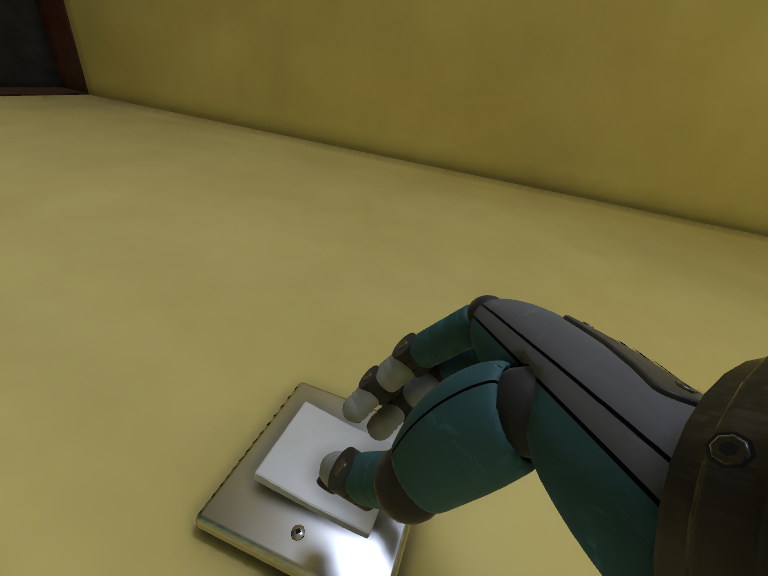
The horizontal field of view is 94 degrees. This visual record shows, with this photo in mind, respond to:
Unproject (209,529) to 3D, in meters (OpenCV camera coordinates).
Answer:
(-0.072, 0.100, 0.148)

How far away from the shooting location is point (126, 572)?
0.455 ft

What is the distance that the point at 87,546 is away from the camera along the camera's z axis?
144mm

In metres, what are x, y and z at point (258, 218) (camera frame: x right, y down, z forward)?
(-0.154, -0.085, 0.440)

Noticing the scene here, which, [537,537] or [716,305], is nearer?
[537,537]

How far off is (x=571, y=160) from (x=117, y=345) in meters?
0.780

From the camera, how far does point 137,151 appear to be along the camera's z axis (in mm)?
617

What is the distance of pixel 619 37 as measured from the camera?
0.605 m

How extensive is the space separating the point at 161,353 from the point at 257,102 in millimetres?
825

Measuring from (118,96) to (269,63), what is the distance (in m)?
0.516

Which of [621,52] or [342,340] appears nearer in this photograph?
[342,340]

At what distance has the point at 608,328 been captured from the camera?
0.329 meters

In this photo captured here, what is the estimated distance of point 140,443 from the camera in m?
0.183

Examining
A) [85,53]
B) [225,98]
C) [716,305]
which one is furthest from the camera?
[85,53]

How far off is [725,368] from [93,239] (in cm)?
58.1

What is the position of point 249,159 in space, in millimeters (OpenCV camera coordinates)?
(-249, -238, 663)

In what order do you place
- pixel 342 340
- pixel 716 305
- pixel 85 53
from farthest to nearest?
pixel 85 53 > pixel 716 305 > pixel 342 340

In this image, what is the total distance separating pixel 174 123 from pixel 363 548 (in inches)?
38.89

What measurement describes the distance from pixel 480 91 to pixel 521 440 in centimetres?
78.0

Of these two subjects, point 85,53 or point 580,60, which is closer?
point 580,60

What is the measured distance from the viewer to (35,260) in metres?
0.306

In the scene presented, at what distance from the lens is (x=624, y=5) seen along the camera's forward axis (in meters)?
0.585

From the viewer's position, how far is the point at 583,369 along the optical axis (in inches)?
2.58
